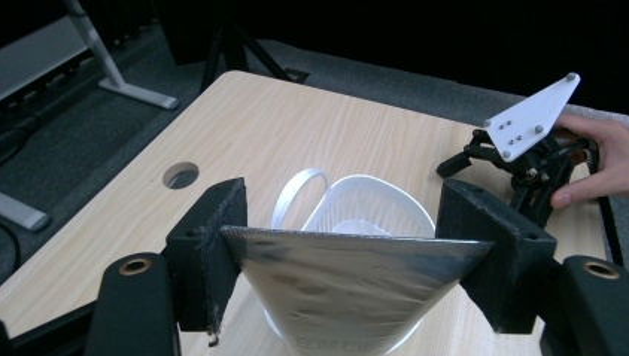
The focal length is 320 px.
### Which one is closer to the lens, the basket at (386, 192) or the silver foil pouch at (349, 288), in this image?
The closer one is the silver foil pouch.

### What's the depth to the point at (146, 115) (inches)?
It's 61.0 in away.

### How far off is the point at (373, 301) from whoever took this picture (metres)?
The depth is 0.078 m.

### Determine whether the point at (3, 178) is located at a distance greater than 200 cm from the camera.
no

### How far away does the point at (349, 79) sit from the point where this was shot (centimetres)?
Approximately 154.1 cm.

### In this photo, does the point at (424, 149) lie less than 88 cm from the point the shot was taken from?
yes

